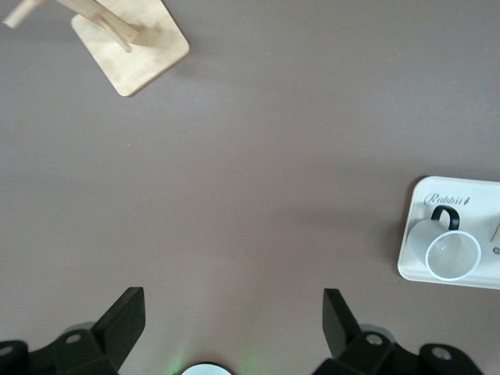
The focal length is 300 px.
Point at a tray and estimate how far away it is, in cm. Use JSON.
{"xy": [419, 184], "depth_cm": 58.2}
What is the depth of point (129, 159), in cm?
60.2
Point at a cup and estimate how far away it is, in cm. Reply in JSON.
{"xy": [451, 255], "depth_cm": 58.5}
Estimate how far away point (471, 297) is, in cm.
63.9
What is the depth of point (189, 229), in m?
0.630
